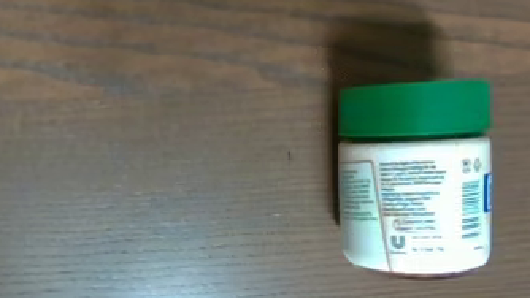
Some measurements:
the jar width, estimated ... 63 mm
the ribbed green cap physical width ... 23 mm
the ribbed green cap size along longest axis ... 62 mm
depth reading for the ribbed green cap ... 208 mm
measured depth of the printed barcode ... 213 mm
